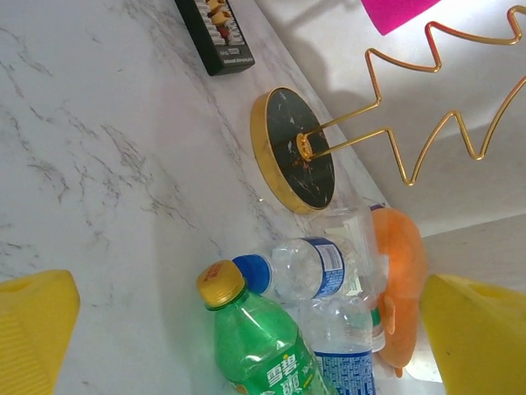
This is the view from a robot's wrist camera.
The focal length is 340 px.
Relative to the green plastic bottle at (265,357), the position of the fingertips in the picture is higher.
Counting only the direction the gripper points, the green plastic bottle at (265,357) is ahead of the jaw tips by 6 centimetres.
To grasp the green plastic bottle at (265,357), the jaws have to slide right.
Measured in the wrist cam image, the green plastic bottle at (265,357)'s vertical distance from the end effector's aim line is 13 centimetres down.
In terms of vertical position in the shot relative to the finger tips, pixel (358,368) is further down.
